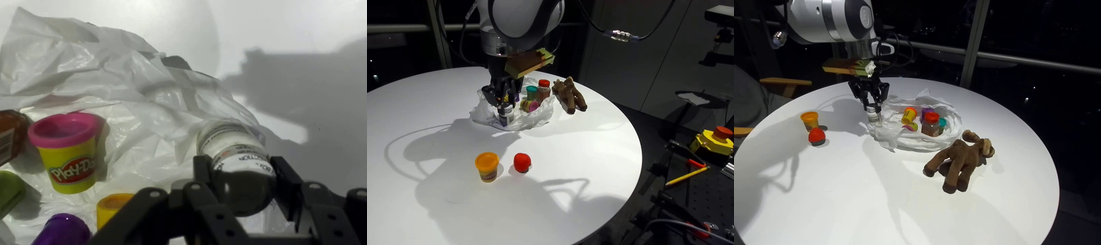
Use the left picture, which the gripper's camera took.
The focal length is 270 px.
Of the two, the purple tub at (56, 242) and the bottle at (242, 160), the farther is the purple tub.
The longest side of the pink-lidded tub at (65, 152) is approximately 6.4 cm.
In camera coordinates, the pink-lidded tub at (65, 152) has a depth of 20.6 cm.
